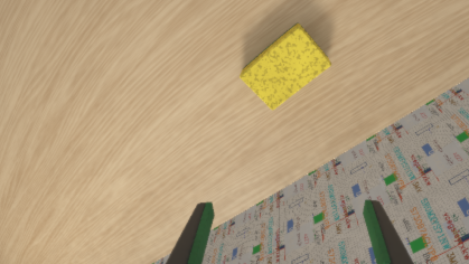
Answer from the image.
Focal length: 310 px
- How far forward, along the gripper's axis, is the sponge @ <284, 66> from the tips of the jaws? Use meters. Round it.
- Along the tool axis, the sponge @ <284, 66> sits beyond the tool tip by 0.26 m.
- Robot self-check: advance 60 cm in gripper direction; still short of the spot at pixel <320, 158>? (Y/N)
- N
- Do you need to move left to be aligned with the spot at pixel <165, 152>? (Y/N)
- Y
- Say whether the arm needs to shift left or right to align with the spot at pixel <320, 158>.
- With respect to the fingers, the spot at pixel <320, 158> is located on the right.
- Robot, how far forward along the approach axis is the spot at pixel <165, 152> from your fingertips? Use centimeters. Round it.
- For the fingertips to be even with the spot at pixel <165, 152>, the arm must advance 30 cm.
